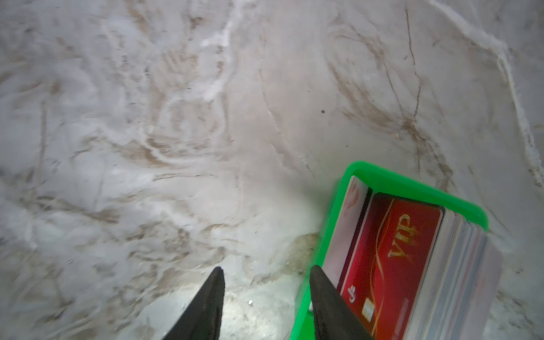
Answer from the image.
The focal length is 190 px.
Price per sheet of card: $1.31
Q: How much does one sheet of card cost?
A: One sheet of card costs $1.31.
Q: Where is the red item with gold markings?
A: Inside the green-rimmed container
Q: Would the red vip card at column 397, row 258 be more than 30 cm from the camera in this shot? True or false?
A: False.
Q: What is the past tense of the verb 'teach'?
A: The past tense of 'teach' is 'taught'.
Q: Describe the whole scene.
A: A marble-patterned surface in pale grey and brown fills most of the view. At the lower right is an open container with a bright green rim, holding a flat red item with gold markings. Two dark gripper fingers reach in from the bottom edge.
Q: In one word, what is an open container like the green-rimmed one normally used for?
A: Storage
